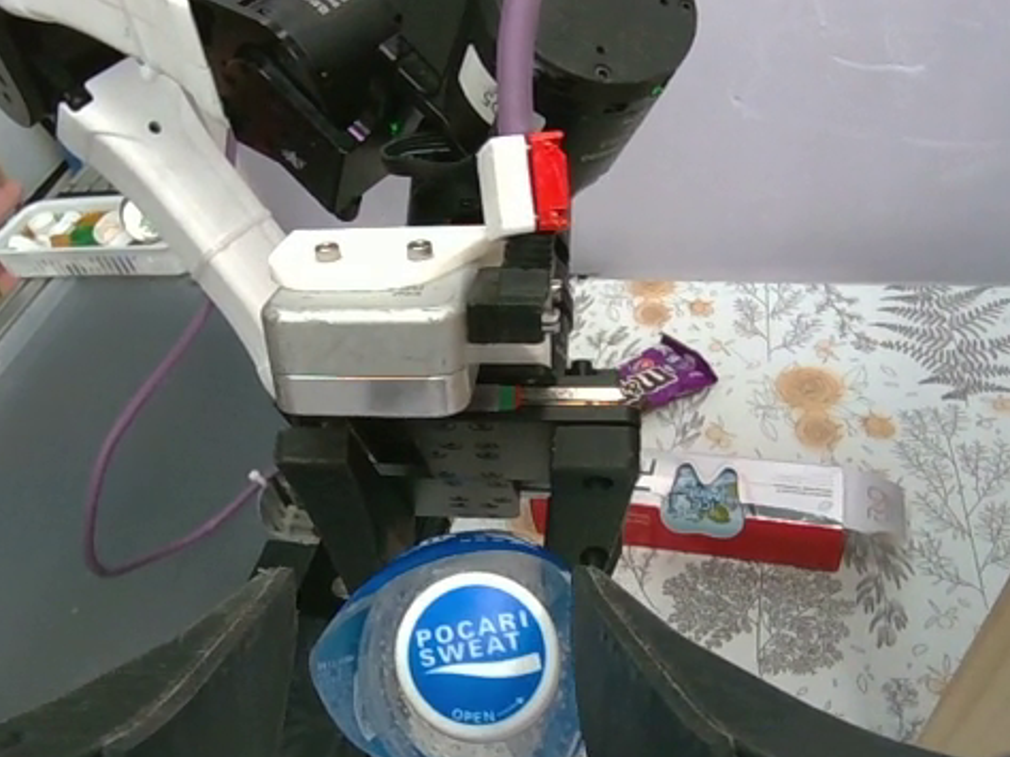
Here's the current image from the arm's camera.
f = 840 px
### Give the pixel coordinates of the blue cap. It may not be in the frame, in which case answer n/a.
[478, 651]

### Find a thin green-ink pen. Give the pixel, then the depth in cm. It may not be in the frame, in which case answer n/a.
n/a

